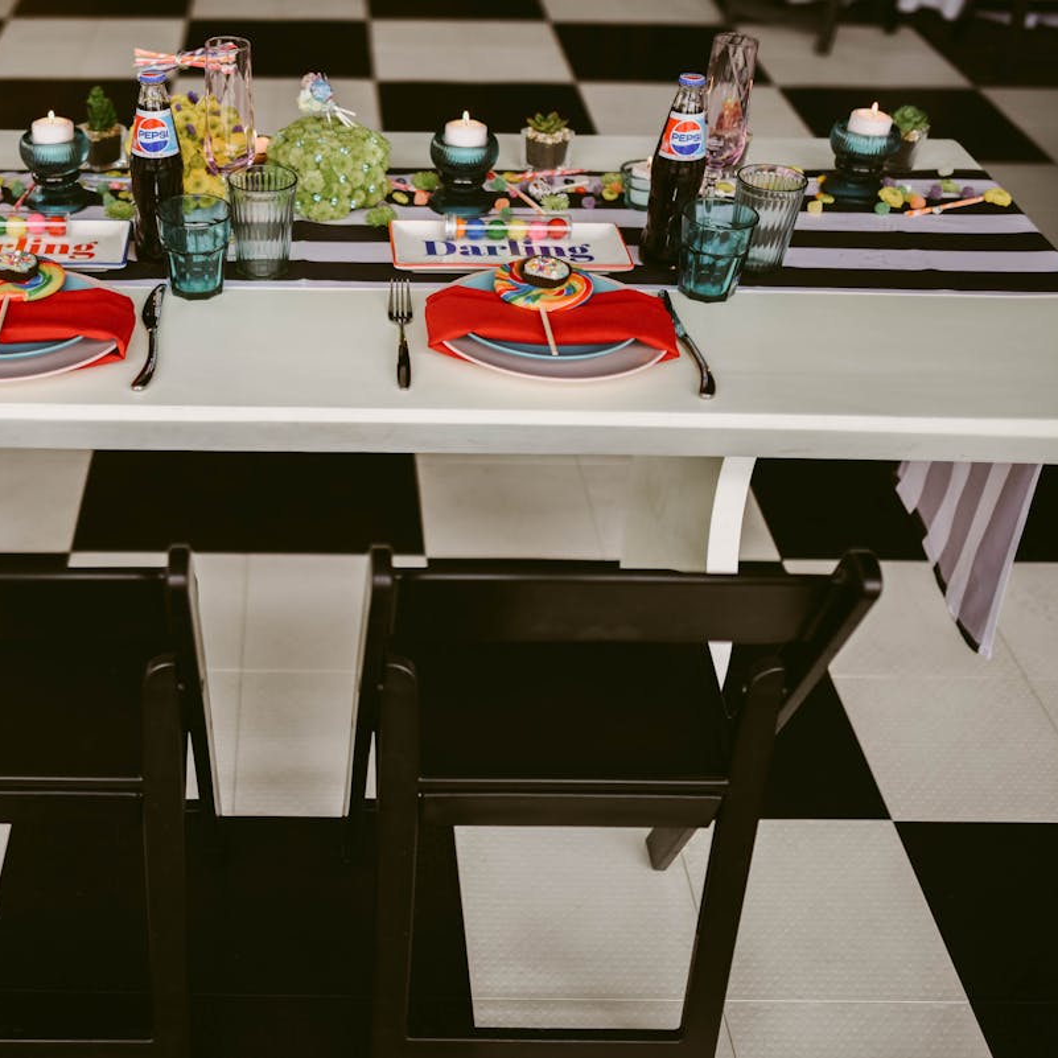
Depth estimate for the blue plate at [5, 346], please.
[A] 1.04m
[B] 2.19m
[C] 4.64m
Answer: B
Let's figure out how wide the glass pepsi bottle at [675, 172] is.
[A] 0.09m
[B] 0.06m
Answer: B
How long is the red cloth napkin at [565, 325] in actual size?
[A] 1.01m
[B] 0.27m
[C] 0.52m
[D] 1.95m
Answer: B
Need to know how long the white rectangular plate at [486, 252] is before moving on.
[A] 0.43m
[B] 0.28m
[C] 0.68m
[D] 0.18m
Answer: B
longest dimension the glass pepsi bottle at [675, 172]
[A] 0.23m
[B] 0.14m
Answer: A
